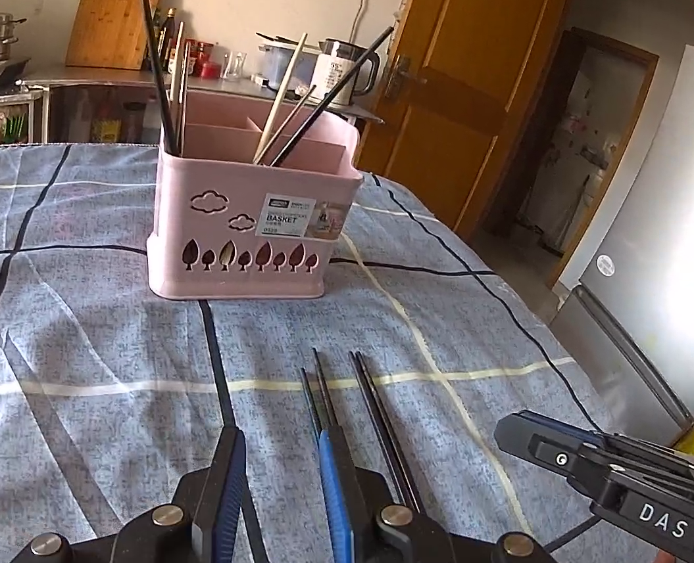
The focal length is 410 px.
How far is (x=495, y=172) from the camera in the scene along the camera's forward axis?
1877mm

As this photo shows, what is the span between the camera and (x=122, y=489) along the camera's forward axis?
0.153 metres

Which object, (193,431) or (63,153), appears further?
(63,153)

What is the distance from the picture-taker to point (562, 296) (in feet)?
8.639

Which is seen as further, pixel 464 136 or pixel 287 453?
pixel 464 136

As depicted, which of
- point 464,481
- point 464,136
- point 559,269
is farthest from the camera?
point 559,269

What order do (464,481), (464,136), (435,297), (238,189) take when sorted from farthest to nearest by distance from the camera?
(464,136), (435,297), (238,189), (464,481)

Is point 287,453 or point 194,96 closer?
point 287,453

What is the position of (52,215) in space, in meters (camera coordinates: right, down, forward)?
(-0.280, -0.075, 0.314)

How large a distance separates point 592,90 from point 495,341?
381.1cm

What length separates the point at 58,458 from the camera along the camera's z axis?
0.488 ft

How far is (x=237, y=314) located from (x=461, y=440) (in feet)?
0.611

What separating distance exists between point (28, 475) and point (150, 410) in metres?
0.080

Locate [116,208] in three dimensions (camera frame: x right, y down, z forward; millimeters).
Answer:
(-228, -80, 356)

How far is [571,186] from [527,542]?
419.8cm

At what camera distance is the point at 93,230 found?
316mm

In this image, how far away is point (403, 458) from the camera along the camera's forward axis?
0.762ft

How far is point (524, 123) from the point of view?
5.780 feet

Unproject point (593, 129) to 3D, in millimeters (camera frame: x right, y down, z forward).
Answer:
(2410, -1521, 3190)

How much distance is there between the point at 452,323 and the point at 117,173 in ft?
1.381

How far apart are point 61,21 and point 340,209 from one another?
160.2 centimetres

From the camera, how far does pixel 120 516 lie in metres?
0.142

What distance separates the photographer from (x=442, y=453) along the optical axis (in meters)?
0.245
